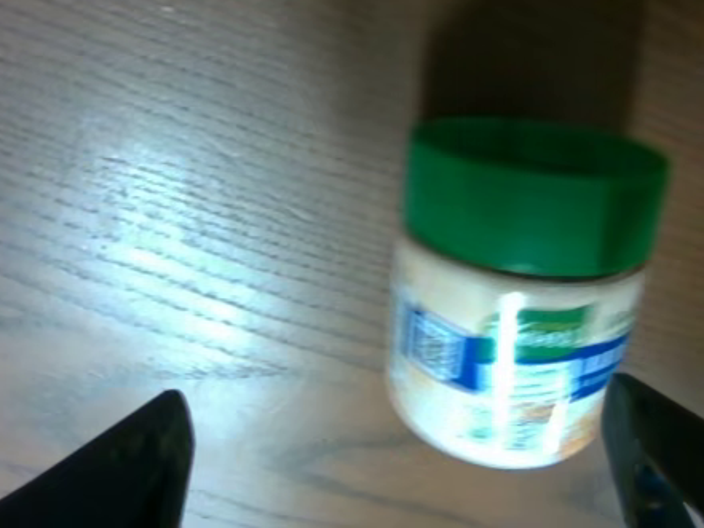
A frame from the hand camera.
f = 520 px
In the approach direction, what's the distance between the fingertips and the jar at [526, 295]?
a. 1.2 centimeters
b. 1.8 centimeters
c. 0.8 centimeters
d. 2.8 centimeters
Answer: d.
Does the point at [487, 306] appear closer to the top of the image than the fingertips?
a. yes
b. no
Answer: a.
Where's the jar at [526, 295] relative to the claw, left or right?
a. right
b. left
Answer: a.
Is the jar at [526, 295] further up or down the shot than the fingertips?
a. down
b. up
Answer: b.
